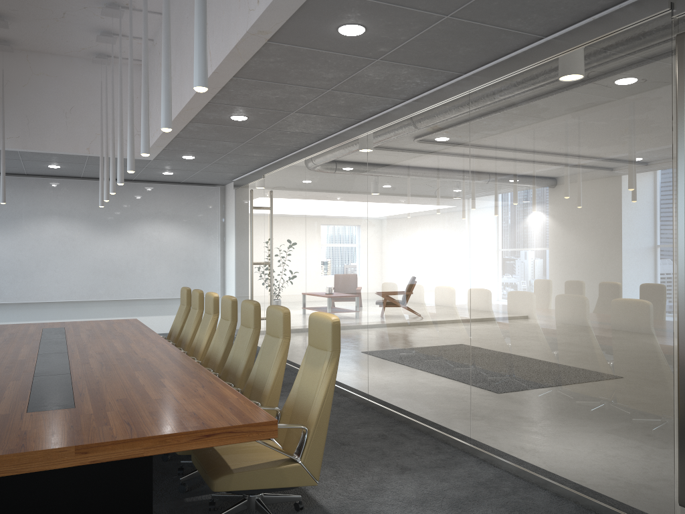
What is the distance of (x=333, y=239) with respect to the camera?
8.17m

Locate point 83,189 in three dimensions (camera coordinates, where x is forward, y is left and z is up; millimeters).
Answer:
(12124, 5284, 1374)

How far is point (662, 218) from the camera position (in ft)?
12.3

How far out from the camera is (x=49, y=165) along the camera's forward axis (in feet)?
34.9

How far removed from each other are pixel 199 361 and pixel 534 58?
4569mm

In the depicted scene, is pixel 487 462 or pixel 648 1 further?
pixel 487 462

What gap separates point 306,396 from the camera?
4293 millimetres

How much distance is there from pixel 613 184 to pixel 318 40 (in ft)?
7.97

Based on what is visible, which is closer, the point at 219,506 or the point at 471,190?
the point at 219,506

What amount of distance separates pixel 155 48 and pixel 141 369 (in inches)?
210

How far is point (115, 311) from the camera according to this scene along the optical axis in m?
12.6

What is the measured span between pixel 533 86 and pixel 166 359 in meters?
3.92

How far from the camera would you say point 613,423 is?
13.3ft

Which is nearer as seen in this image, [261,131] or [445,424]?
[445,424]

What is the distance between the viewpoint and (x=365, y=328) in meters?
7.32

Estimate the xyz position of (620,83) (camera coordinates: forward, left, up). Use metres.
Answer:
(4.02, -1.88, 1.18)

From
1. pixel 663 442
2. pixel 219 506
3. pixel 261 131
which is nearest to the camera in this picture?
pixel 663 442

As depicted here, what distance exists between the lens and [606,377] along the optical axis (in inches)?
162

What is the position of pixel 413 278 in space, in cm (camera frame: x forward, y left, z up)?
(635, -76, -23)

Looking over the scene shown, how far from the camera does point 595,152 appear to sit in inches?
166

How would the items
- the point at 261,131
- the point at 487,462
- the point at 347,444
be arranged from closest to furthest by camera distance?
1. the point at 487,462
2. the point at 347,444
3. the point at 261,131

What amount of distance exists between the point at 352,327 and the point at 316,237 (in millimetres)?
1671

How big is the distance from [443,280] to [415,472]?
1.84 meters
